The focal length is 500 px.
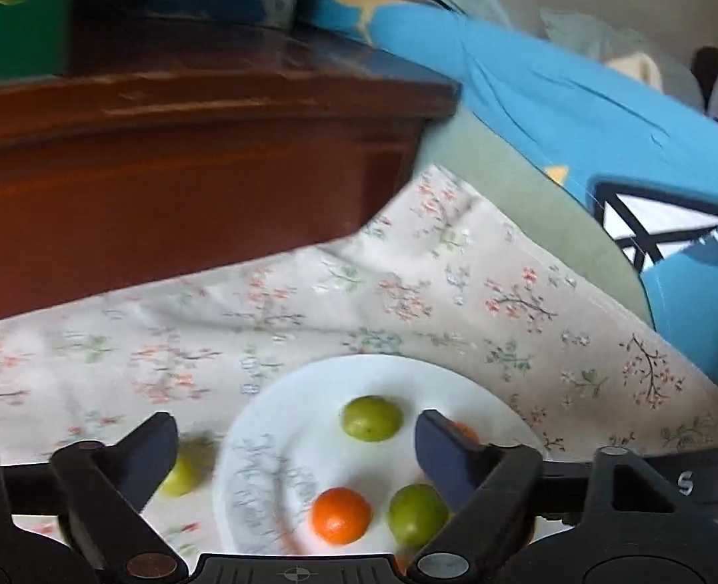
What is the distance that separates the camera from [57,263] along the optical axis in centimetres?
27.4

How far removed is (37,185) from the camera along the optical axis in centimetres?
23.4

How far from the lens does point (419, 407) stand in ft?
1.039

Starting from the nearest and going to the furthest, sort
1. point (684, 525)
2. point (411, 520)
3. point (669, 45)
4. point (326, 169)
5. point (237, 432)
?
point (684, 525), point (411, 520), point (237, 432), point (326, 169), point (669, 45)

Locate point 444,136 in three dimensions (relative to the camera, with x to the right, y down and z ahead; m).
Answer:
(0.079, -0.139, 0.429)

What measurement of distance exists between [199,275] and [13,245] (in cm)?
14.2

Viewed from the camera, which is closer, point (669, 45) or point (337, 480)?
point (337, 480)

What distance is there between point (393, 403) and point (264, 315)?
11.5 centimetres

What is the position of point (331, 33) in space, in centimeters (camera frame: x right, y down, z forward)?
(-2.4, -27.6, 48.3)

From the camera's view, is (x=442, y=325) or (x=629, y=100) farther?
(x=442, y=325)

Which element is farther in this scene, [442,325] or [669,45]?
[669,45]

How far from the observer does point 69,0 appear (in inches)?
7.29

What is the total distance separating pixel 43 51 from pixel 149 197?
0.122 meters

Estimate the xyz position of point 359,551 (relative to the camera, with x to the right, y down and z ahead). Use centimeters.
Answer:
(0.3, 13.1, 22.9)

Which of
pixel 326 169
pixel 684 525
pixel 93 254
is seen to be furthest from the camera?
pixel 326 169

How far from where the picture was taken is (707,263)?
0.273 meters

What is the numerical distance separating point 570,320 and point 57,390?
356 millimetres

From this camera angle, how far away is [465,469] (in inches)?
4.49

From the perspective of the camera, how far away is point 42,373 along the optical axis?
0.256m

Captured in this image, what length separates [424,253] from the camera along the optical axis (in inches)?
17.11

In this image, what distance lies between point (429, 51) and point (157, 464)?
1.358ft

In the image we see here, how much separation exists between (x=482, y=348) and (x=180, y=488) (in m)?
0.250

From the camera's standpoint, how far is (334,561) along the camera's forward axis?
60mm
